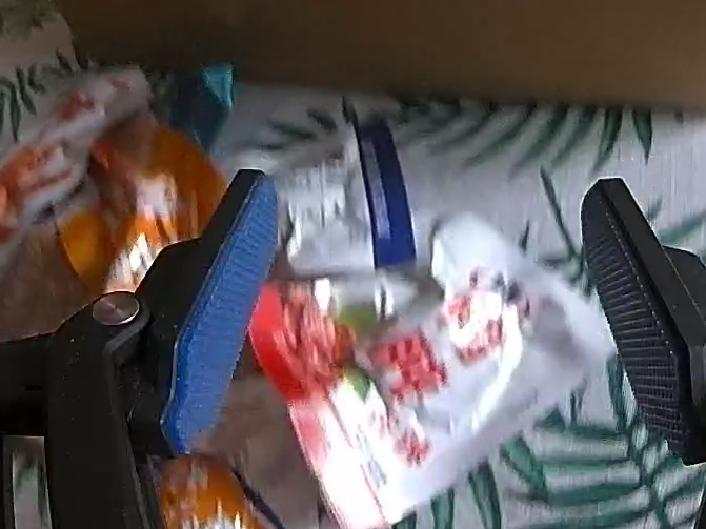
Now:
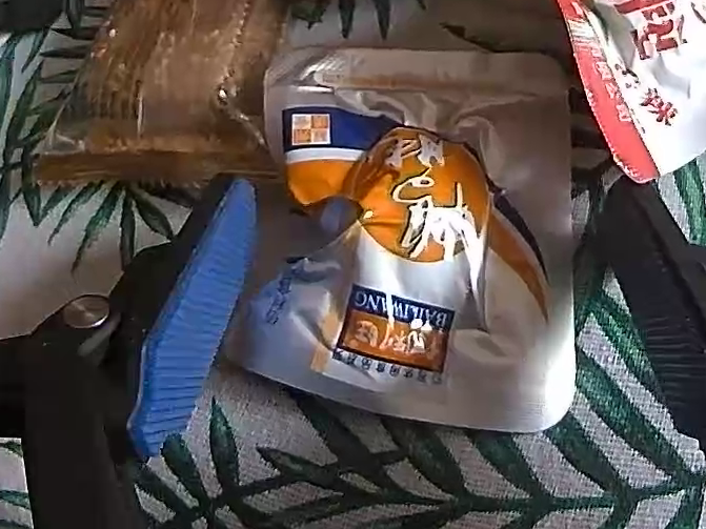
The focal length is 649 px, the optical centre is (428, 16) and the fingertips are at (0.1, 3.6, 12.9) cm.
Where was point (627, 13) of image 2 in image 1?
[384, 370]
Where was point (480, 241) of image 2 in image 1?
out of view
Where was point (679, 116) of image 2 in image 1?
[433, 452]
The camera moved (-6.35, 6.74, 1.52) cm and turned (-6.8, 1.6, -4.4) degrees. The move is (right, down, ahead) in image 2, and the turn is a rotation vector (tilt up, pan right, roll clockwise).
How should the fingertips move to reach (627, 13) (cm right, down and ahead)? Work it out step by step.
In image 1: (384, 370)
Lens distortion: large, but it has little effect on this depth
Without the rotation = (384, 370) rotated by (6.8, -1.6, 4.4) degrees = (346, 272)
Disparity in x = 346 - 627 = -281 px
Pixels from centre = 346 - 428 = -82 px
Depth = (focal length * move right - pixels from centre * move ahead) / disparity = (649 * (-6.35) - (-82) * 1.52) / (-281) = (-4121.15 - (-124.64)) / (-281) = -3996.51 / (-281) = 14.2 cm
Right of the camera = (x - centre x) * depth / focal length = (627 - 428) * 14.2 / 649 = 4.4 cm
Down from the camera = (y - centre y) * depth / focal length = (13 - 16) * 14.2 / 649 = -0.1 cm
From the fingertips = (right, down, depth) - fingertips = (4.4, -0.1, 14.2) - (0.1, 3.6, 12.9) = (4.3, -3.7, 1.3) cm
Between the fingers? no
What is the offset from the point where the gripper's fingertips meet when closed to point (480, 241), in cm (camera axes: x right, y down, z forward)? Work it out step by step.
In image 1: out of view, so can't triangulate
Estimated depth ≈ 10.9 cm
Right of the camera = (x - centre x) * depth / focal length = (480 - 428) * 10.9 / 649 = 0.9 cm
Down from the camera = (y - centre y) * depth / focal length = (241 - 16) * 10.9 / 649 = 3.8 cm
From the fingertips = (right, down, depth) - fingertips = (0.9, 3.8, 10.9) - (0.1, 3.6, 12.9) = (0.8, 0.2, -2.0) cm
Between the fingers? yes
